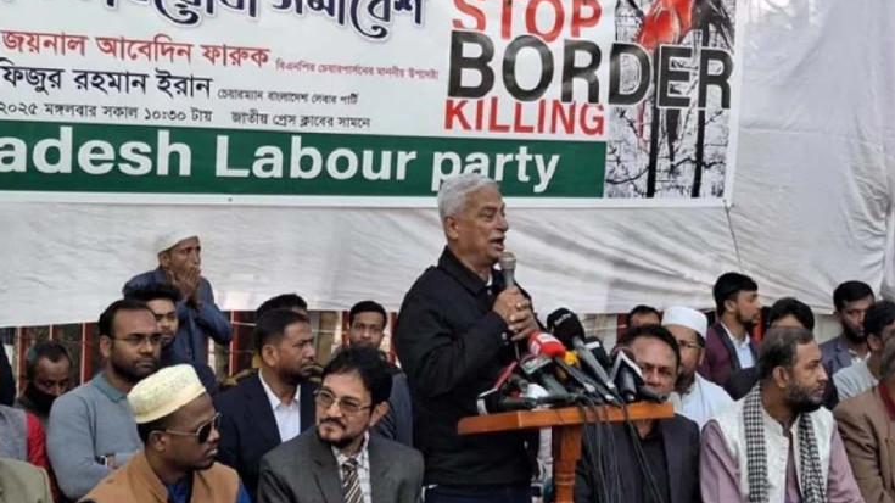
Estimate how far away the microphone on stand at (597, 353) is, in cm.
500.4
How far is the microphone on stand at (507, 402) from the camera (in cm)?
481.6
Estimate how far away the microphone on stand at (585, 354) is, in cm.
501.2
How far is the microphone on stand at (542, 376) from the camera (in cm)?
477.3
